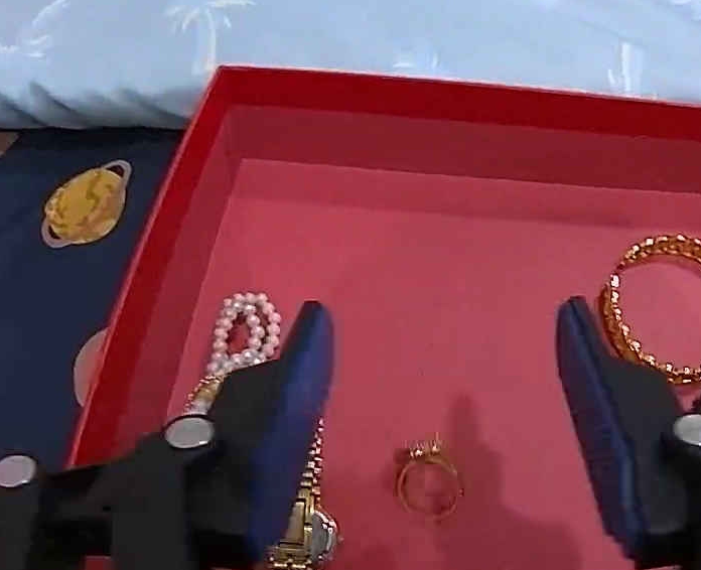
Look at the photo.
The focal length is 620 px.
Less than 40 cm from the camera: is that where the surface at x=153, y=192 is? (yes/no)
Yes.
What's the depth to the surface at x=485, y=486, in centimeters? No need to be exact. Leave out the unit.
18
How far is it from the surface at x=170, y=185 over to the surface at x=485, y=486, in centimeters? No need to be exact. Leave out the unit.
13
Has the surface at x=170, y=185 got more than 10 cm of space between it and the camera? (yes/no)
Yes.
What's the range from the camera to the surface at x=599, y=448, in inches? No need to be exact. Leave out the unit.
3
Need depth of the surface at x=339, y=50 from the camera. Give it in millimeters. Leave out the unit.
230
